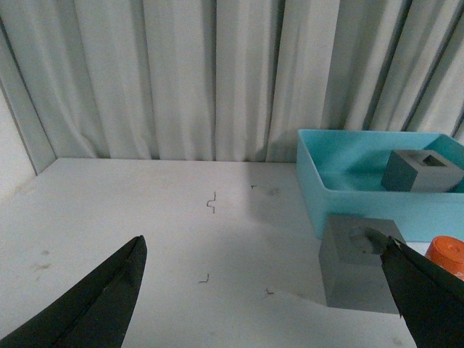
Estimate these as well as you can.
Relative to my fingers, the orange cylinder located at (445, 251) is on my right.
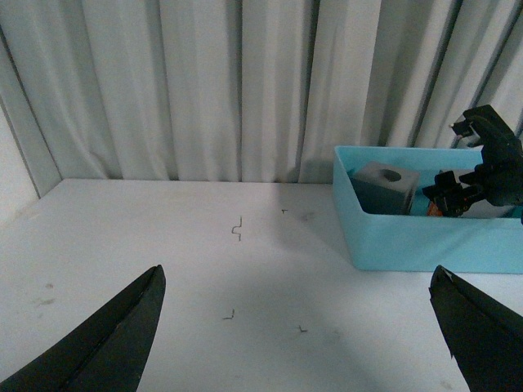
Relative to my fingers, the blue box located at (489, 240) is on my right.
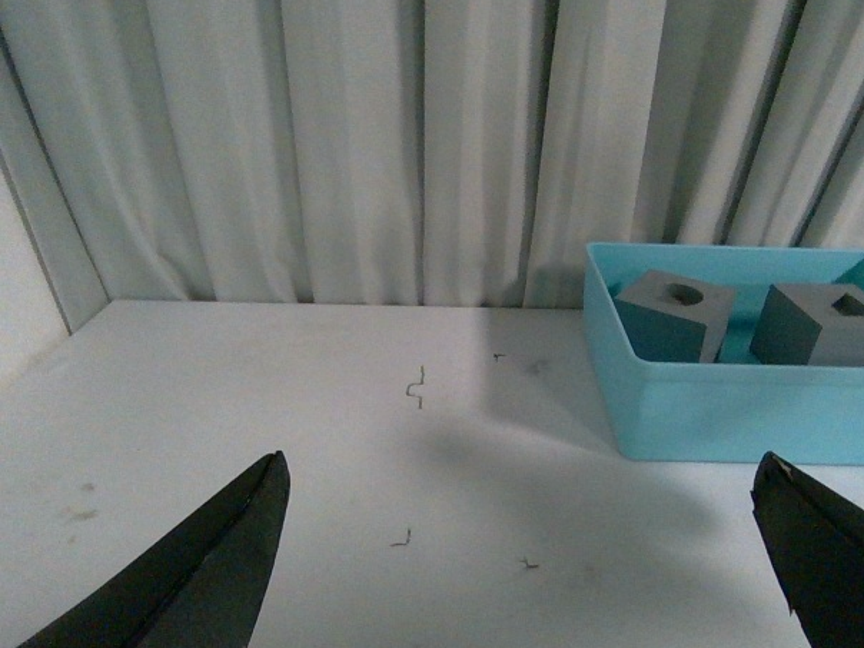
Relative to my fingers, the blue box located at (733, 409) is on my right.
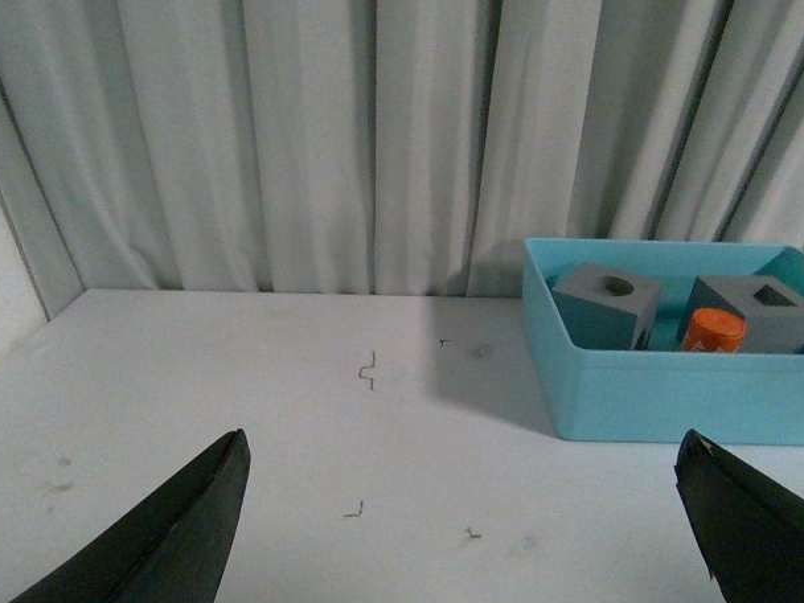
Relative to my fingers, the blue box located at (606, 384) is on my right.
